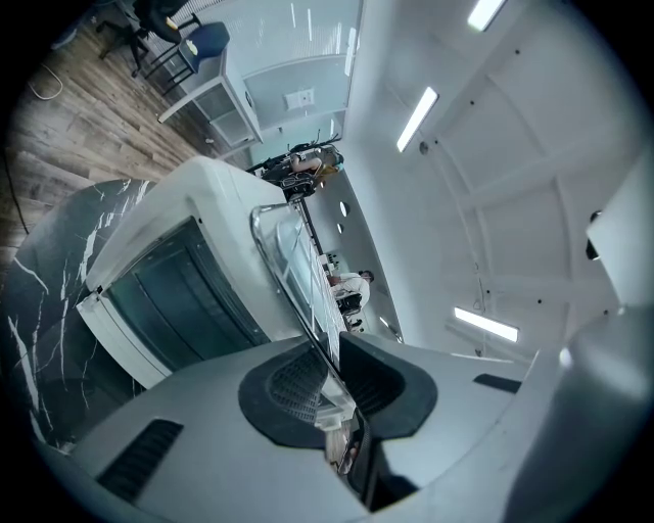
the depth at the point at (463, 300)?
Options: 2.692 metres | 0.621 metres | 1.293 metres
2.692 metres
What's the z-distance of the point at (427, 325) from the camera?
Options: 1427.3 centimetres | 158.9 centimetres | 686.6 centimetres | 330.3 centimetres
330.3 centimetres
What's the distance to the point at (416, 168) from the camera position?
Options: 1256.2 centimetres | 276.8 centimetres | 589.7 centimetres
276.8 centimetres
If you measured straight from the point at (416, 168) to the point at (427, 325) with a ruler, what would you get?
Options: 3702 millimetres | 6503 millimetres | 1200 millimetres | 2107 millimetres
3702 millimetres
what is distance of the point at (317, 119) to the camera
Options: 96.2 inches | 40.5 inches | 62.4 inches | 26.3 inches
96.2 inches
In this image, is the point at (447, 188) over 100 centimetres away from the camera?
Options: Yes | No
Yes
